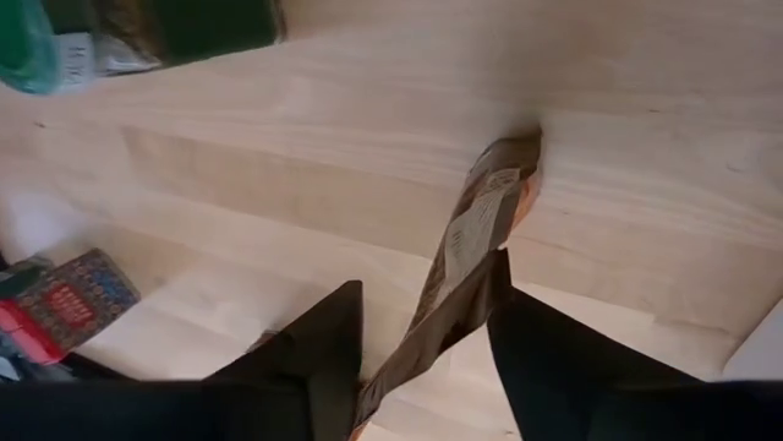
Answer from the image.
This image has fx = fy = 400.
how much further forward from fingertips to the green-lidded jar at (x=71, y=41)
0.026 m
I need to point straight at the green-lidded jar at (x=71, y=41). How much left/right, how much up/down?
left 0.102 m, then up 0.066 m
